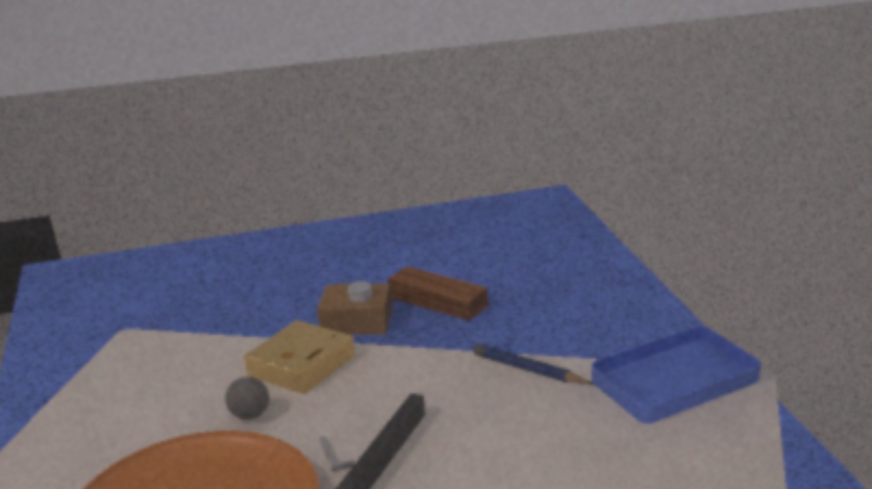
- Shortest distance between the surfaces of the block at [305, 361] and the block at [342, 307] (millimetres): 17
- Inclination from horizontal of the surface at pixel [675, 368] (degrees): 0
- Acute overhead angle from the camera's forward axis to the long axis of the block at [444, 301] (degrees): 53
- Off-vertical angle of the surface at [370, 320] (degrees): 1
